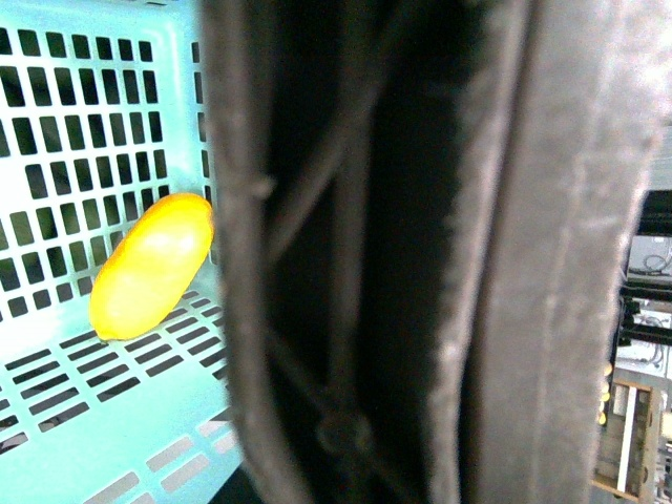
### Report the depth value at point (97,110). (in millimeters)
264 millimeters

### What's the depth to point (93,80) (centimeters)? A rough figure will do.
25 centimeters

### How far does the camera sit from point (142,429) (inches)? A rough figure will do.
9 inches

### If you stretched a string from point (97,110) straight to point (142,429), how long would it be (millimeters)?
197 millimeters

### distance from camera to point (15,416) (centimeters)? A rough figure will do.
23 centimeters

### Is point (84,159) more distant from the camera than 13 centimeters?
Yes

